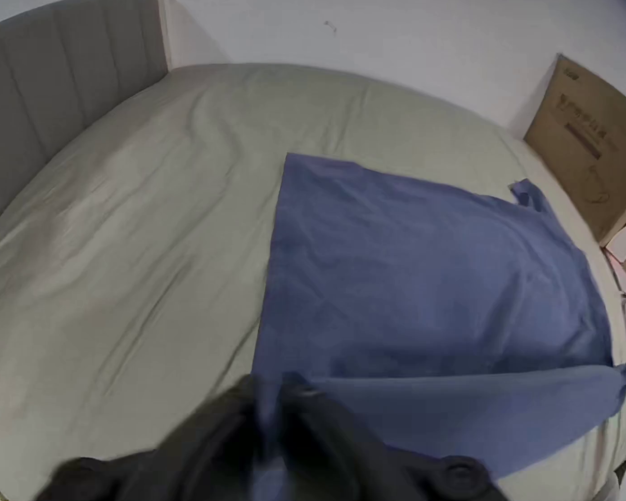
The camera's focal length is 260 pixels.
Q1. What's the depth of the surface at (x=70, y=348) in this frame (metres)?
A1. 0.146 m.

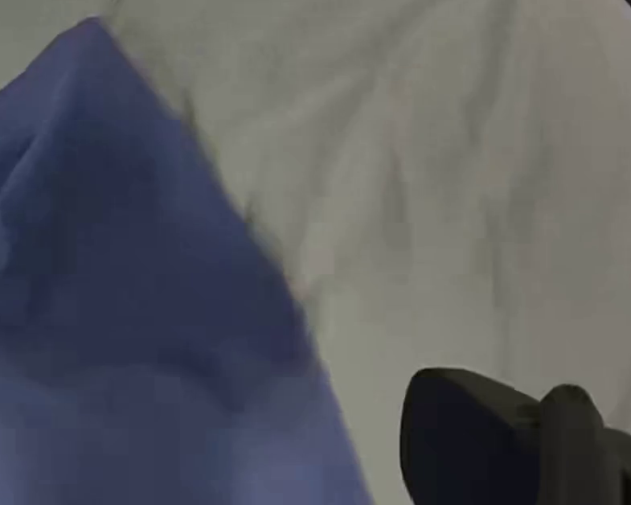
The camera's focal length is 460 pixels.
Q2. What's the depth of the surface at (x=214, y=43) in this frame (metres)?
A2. 0.242 m.

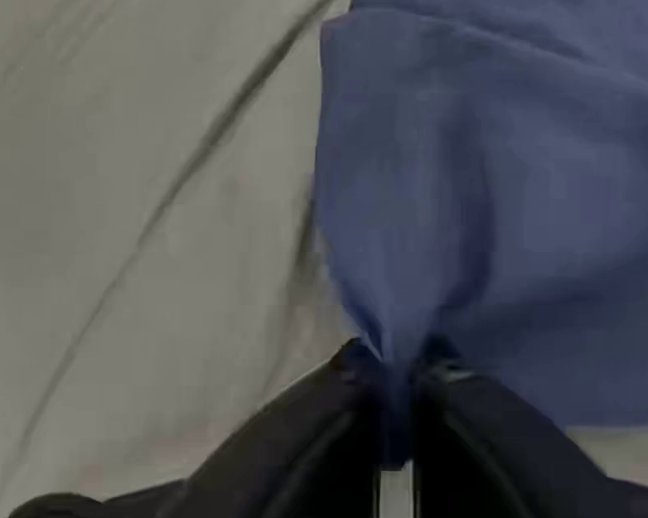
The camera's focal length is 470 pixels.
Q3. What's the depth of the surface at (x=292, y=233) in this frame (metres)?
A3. 0.136 m.

